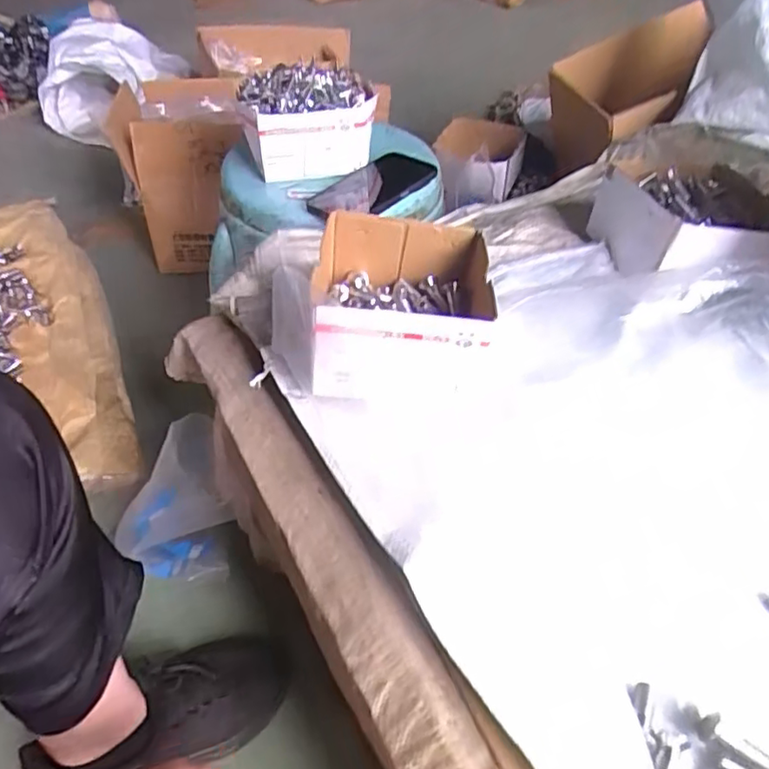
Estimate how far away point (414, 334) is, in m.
0.449
